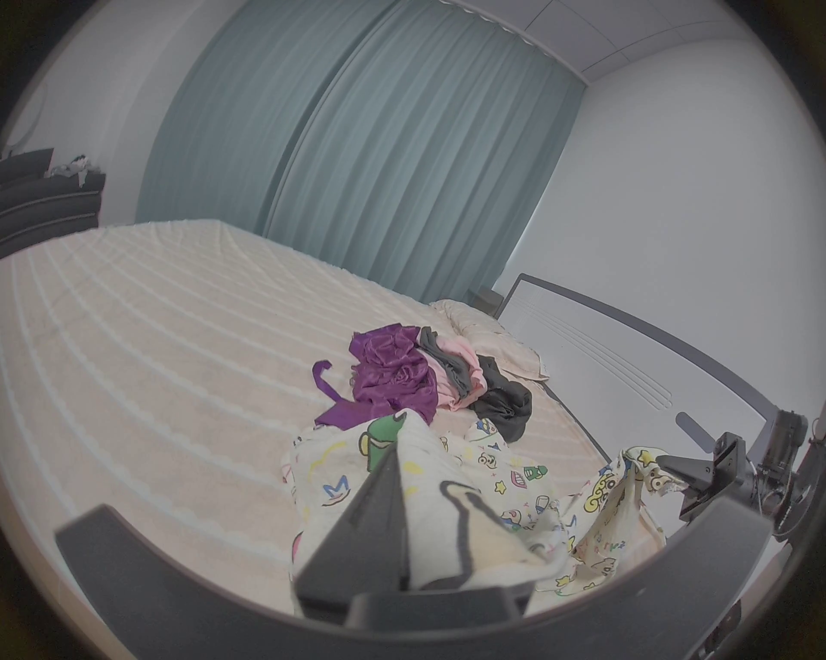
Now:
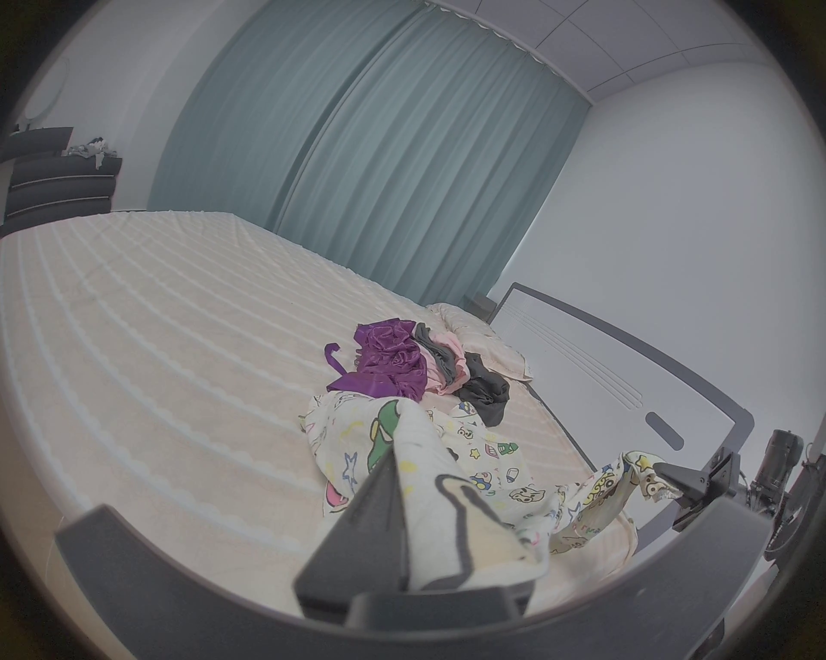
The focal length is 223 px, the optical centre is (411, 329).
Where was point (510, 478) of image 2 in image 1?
[539, 509]
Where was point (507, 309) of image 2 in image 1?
[516, 302]
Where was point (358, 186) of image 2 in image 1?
[349, 181]
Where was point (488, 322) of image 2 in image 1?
[496, 317]
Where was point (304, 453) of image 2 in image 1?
[289, 517]
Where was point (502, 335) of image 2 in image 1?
[512, 331]
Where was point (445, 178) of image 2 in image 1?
[441, 167]
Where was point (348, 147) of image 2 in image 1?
[336, 141]
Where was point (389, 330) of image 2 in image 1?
[389, 339]
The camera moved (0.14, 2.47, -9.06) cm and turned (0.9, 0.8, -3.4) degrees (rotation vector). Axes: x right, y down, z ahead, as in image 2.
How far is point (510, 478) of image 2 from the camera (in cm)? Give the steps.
Same point in image 1: (539, 509)
Lens distortion: too large to triangulate
Depth ≈ 36.8 cm
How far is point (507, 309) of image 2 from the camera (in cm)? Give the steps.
Same point in image 1: (516, 302)
Lens distortion: small
Without the rotation = (516, 302) rotated by (-0.9, -0.8, 3.4) degrees = (513, 312)
Disparity in x = 513 − 507 = 6 px, too small to triangulate
Depth ≈ 141.9 cm
